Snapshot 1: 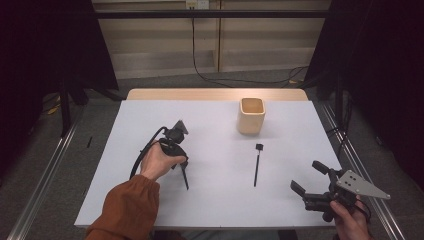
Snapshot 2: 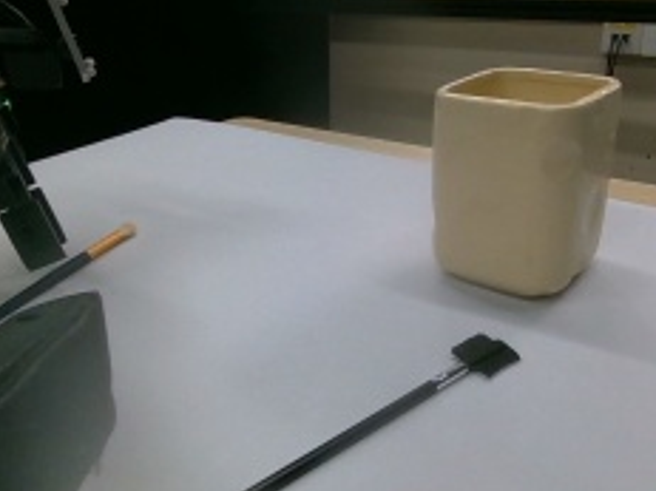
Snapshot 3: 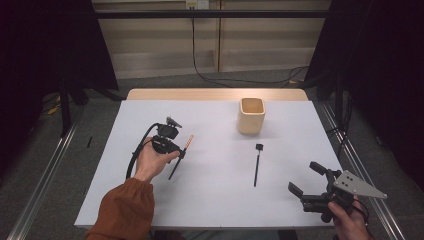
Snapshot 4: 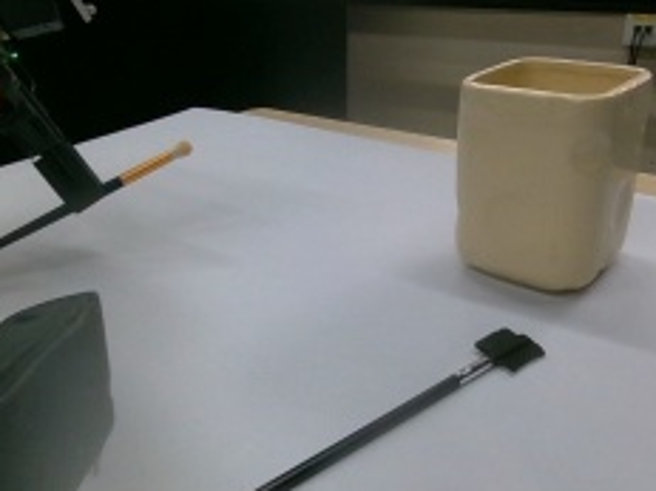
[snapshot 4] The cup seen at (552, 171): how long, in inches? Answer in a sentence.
In the real world, the longest dimension of the cup seen at (552, 171) is about 5.3 inches.
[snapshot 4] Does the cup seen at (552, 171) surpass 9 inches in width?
No.
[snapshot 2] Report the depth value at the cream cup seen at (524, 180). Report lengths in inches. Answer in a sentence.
In camera coordinates, the cream cup seen at (524, 180) has a depth of 12.2 inches.
